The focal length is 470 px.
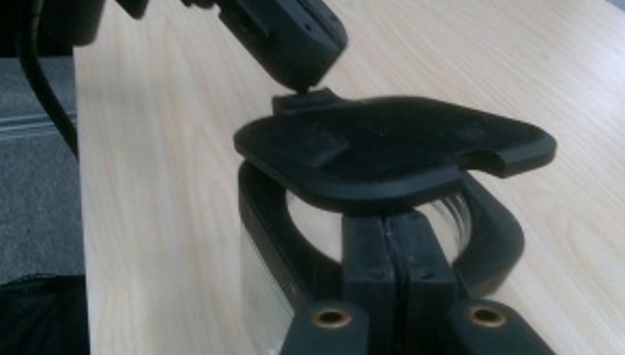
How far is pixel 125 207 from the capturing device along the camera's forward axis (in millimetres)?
237

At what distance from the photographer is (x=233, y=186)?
25.7 cm

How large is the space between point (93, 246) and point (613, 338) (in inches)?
9.77

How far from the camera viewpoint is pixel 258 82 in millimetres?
335

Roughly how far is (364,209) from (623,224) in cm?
25.0

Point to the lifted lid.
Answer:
[394,151]

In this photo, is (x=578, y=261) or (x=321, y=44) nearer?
(x=321, y=44)

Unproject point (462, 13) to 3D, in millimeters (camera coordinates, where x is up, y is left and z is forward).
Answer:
(166, -153, 478)

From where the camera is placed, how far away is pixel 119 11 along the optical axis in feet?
1.259

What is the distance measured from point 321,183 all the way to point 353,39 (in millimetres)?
327

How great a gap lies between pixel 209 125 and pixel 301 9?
0.147 metres

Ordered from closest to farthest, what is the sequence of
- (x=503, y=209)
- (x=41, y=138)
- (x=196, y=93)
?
(x=503, y=209), (x=196, y=93), (x=41, y=138)

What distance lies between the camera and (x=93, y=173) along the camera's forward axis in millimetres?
252

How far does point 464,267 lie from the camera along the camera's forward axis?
0.387 ft

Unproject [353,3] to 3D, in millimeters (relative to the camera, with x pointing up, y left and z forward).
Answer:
(167, -40, 459)

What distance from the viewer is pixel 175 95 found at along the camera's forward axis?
0.312 m

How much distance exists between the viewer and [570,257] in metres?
0.247
